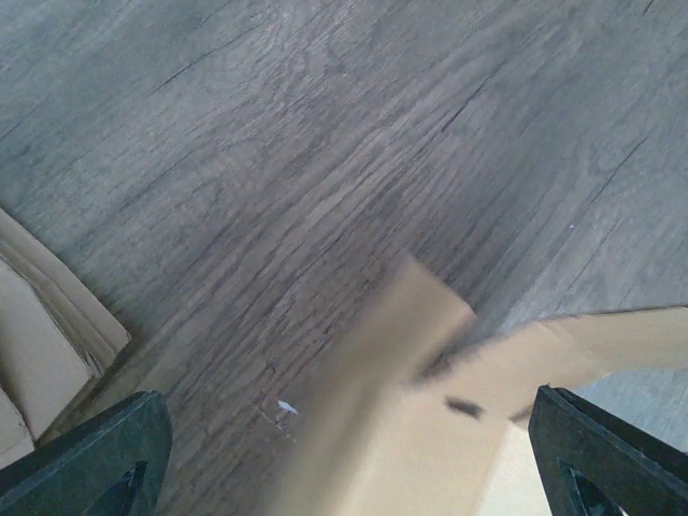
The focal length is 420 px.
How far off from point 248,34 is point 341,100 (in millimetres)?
73

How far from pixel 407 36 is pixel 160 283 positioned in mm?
221

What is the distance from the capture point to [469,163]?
264mm

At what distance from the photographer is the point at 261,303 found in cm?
23.0

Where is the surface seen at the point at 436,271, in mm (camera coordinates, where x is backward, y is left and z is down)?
(-246, -52, 6)

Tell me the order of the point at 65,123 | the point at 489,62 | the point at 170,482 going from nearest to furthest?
the point at 170,482 < the point at 65,123 < the point at 489,62

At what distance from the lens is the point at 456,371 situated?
23.5 centimetres

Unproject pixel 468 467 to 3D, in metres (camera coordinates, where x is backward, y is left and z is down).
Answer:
(-0.225, -0.065, 0.111)

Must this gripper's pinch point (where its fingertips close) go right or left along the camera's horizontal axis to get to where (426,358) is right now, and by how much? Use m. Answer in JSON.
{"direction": "right", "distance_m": 0.043}

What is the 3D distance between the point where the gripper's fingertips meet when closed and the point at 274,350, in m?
0.138

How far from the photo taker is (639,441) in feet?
0.213

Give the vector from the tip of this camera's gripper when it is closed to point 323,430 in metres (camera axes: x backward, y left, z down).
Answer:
(-0.125, 0.014, 0.054)

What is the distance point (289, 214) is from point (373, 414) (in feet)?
0.394

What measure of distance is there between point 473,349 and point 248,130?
0.183 meters

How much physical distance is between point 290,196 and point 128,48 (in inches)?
5.33

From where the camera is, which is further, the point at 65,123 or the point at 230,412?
the point at 65,123

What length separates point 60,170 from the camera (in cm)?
23.2

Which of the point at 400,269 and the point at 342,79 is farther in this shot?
the point at 342,79

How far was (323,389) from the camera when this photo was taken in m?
0.225

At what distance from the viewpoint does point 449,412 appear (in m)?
0.230

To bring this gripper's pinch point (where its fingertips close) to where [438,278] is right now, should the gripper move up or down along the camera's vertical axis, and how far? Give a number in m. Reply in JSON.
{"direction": "up", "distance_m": 0.025}

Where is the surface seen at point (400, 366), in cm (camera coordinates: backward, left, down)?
(-23.2, -2.9, 5.8)

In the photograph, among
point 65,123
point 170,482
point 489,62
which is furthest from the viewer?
point 489,62

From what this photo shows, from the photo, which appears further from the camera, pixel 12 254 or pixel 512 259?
pixel 512 259

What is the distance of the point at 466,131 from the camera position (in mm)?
268

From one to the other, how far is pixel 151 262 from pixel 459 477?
0.665 ft

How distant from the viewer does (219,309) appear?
227 millimetres
